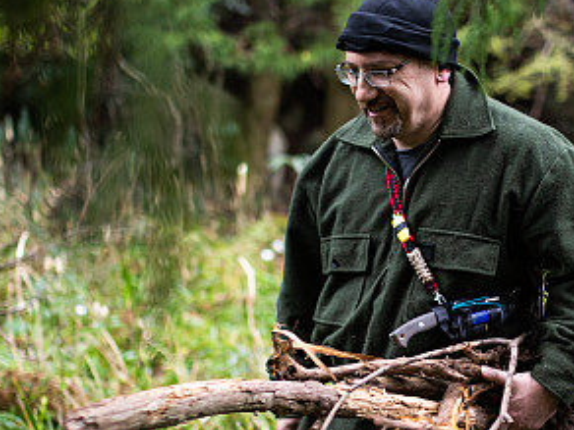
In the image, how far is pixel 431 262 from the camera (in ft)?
8.12

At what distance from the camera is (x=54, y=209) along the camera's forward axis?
2.37 metres

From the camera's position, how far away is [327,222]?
110 inches

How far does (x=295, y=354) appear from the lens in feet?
8.62

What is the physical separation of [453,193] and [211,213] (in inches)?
31.8

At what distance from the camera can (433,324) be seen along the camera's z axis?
2419mm

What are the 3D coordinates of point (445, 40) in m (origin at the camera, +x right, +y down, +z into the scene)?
(0.34, -0.37, 2.15)

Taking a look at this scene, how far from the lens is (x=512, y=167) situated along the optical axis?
7.98 ft

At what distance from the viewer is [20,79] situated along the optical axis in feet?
5.00

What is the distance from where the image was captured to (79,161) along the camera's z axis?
1.53m

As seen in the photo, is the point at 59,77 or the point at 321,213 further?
the point at 321,213

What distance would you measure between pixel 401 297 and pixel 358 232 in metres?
0.22

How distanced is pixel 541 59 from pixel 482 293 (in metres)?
8.02

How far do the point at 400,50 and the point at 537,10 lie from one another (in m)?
0.39

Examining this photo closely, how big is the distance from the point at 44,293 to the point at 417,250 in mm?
3389

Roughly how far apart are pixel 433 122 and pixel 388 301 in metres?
0.47

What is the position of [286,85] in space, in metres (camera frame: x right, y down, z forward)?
(0.02, -1.62, 13.04)

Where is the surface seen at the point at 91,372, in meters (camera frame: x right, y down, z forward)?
(-0.93, 0.76, 4.98)

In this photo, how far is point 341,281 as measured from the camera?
2.71 m
